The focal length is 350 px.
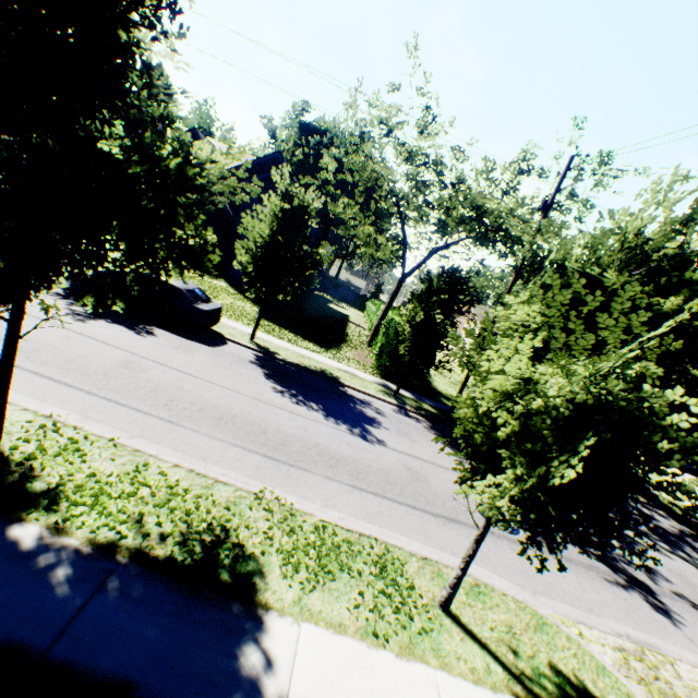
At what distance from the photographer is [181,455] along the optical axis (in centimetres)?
649

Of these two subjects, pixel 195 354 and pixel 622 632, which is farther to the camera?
pixel 195 354

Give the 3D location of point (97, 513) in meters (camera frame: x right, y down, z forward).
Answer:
(-3.26, 2.13, 4.52)

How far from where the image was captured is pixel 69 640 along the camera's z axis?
10.5ft

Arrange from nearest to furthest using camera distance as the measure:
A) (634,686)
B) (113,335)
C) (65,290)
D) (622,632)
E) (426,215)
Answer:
(634,686)
(622,632)
(113,335)
(65,290)
(426,215)

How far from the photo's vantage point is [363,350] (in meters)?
22.6

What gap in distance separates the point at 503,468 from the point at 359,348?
18.3 meters

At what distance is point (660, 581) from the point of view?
29.5 ft

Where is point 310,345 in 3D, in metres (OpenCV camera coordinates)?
(-2.21, -0.22, 19.92)

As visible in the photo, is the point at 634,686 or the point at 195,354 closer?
the point at 634,686

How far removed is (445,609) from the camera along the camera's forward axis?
5.20 metres

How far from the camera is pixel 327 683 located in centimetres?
370

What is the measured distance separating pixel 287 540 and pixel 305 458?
2.74 meters

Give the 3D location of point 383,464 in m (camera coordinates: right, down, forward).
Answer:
(0.92, 3.07, 9.31)

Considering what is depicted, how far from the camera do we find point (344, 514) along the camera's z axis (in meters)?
6.69

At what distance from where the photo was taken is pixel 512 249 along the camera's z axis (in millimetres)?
23734

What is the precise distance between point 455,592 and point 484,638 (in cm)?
70

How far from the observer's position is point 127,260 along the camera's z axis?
16.1 ft

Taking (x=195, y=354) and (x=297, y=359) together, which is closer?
(x=195, y=354)

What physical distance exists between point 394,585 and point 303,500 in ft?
7.08

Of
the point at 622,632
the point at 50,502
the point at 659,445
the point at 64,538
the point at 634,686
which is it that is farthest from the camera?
the point at 622,632

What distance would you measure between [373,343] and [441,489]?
1526cm

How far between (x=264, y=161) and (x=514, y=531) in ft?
107
